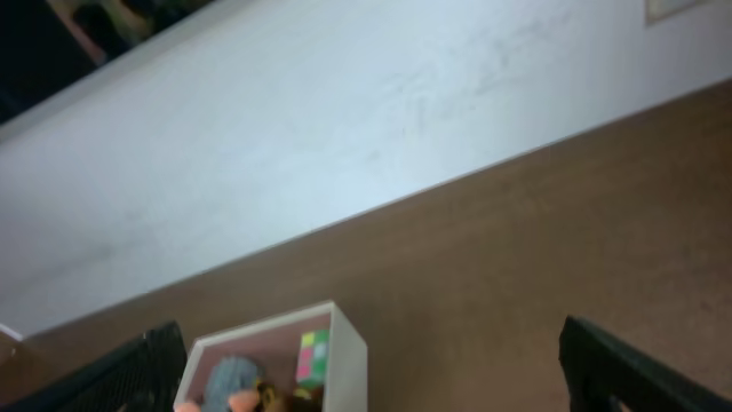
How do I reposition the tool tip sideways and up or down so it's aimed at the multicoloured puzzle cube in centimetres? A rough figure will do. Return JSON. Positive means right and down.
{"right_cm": -6, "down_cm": 24}
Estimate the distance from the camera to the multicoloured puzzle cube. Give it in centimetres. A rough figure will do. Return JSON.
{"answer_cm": 41}
